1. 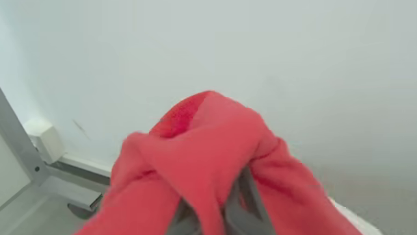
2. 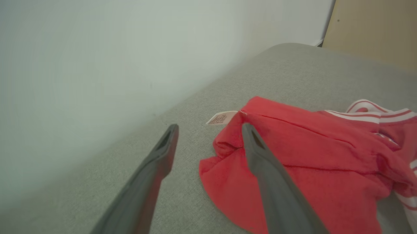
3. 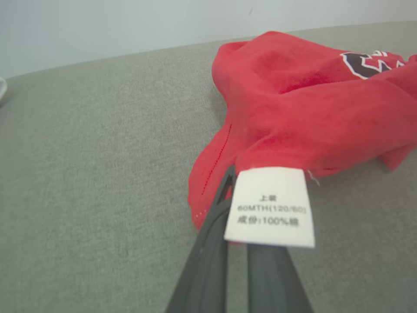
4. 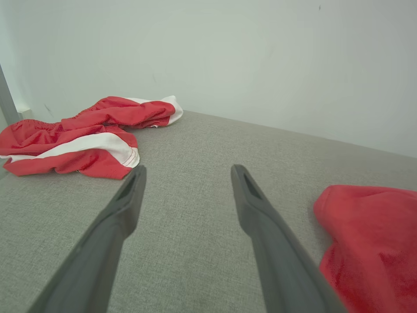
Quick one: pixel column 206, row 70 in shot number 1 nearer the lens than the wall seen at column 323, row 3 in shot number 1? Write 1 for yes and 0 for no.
0
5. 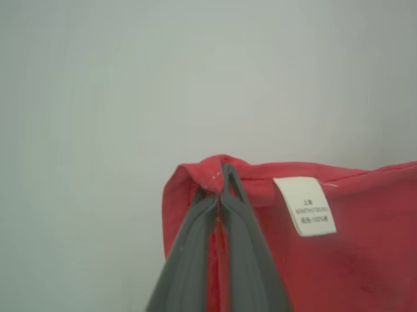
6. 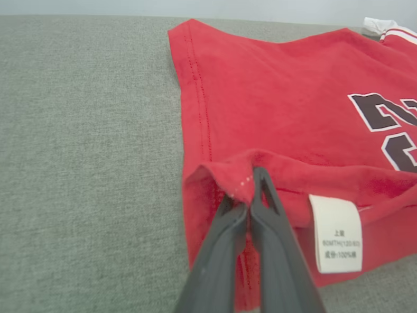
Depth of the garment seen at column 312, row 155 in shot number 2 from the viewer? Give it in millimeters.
154 mm
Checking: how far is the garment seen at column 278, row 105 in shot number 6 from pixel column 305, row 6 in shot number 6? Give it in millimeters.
413 mm
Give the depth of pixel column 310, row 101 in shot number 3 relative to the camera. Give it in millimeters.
123 mm
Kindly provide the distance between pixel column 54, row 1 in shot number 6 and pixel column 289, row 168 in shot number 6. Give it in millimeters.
483 mm
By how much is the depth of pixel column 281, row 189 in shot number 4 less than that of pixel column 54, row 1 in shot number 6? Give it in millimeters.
152 mm
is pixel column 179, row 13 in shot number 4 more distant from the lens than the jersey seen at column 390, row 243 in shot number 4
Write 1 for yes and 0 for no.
1
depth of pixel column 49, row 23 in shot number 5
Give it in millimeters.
267 mm
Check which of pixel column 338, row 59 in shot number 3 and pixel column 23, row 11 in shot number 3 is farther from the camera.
pixel column 23, row 11 in shot number 3
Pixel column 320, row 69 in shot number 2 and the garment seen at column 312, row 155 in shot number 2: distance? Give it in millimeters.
351 mm
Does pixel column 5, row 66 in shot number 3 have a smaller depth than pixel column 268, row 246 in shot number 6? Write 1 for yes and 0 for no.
0
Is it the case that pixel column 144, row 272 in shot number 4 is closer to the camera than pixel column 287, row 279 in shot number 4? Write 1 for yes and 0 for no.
0
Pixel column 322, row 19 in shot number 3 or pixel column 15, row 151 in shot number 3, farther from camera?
pixel column 322, row 19 in shot number 3
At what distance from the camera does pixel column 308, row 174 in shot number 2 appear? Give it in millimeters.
153 mm
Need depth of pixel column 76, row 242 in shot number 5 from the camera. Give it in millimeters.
310 mm
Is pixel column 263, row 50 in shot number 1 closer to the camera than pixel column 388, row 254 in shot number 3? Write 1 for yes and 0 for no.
0
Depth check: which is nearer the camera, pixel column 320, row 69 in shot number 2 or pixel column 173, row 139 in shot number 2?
pixel column 173, row 139 in shot number 2
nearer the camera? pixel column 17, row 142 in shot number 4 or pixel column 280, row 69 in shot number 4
pixel column 17, row 142 in shot number 4
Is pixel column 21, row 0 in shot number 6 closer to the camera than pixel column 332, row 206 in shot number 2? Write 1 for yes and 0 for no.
0
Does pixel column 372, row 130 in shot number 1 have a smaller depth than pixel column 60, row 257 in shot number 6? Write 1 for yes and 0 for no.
0
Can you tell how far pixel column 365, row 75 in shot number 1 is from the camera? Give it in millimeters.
403 mm
